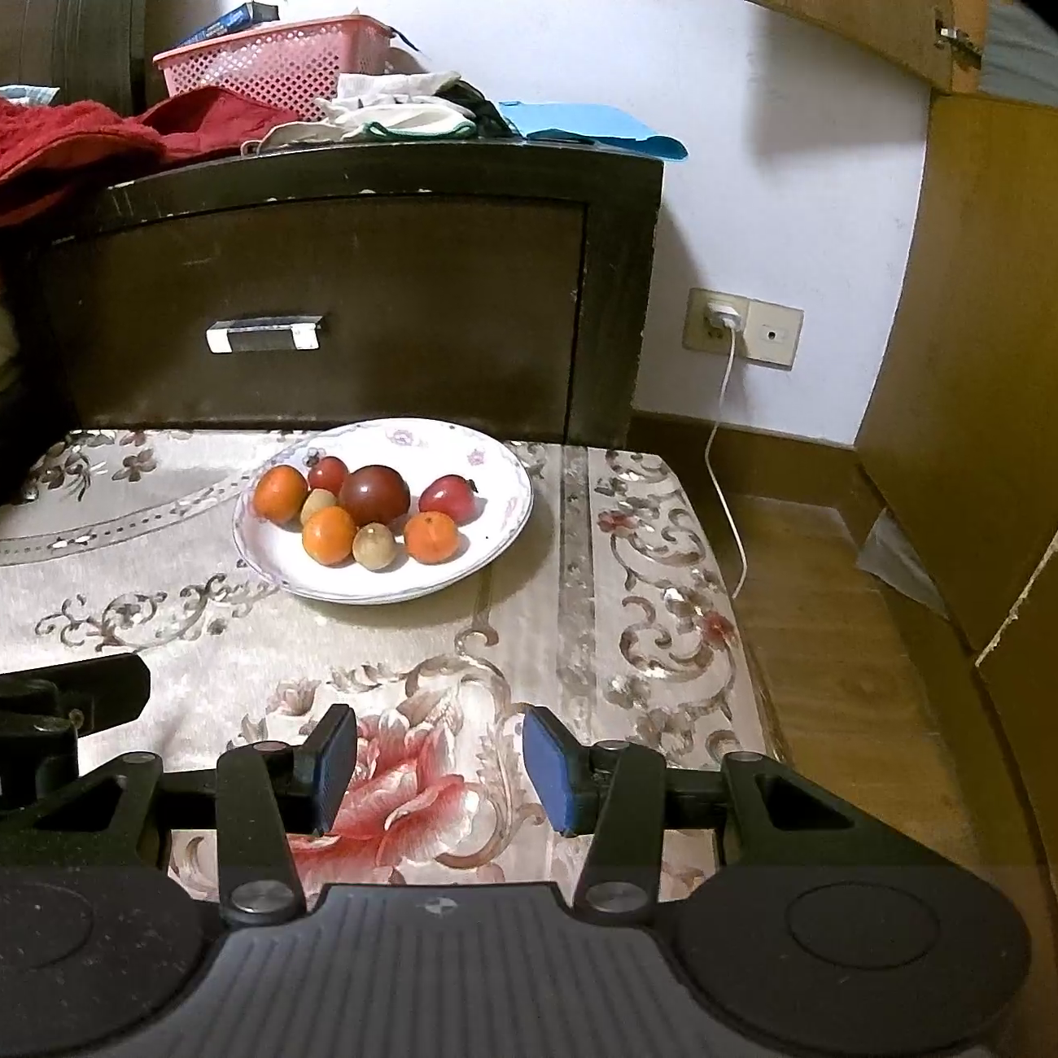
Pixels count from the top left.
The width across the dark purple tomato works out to 4 cm.
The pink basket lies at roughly 44 cm from the camera.
